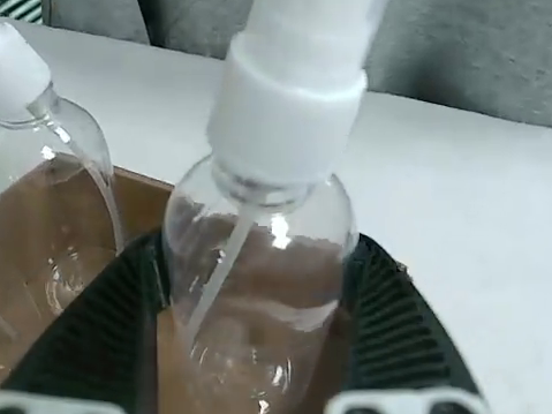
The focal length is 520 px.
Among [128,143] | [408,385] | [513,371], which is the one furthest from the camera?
[128,143]

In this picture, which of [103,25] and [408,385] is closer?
[408,385]

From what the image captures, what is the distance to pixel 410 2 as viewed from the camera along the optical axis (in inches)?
12.90

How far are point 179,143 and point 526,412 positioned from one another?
22.9 centimetres

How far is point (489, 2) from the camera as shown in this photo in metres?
0.312

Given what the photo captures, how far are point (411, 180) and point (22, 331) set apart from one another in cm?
21.7

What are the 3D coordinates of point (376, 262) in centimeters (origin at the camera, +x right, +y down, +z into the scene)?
(2.3, 1.3, 12.2)

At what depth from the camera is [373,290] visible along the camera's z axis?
0.113m

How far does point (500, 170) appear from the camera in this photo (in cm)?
32.0

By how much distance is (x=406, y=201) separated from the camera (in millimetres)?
295

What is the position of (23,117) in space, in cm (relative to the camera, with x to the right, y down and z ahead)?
(-8.0, -2.8, 16.1)

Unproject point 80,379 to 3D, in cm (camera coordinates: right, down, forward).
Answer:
(-3.2, 2.8, 8.6)

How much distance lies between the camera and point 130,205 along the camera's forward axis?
23.4 centimetres

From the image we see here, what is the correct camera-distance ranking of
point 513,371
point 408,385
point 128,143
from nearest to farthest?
point 408,385
point 513,371
point 128,143

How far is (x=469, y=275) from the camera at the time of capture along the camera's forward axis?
0.261m

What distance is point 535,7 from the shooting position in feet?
0.996

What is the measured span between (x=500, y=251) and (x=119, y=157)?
220 millimetres

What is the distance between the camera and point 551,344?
23.8cm

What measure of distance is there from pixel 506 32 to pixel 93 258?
27.4 centimetres

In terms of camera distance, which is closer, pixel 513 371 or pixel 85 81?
pixel 513 371

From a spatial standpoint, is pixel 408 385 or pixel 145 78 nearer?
pixel 408 385

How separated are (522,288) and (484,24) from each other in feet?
0.545

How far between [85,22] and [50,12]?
40mm
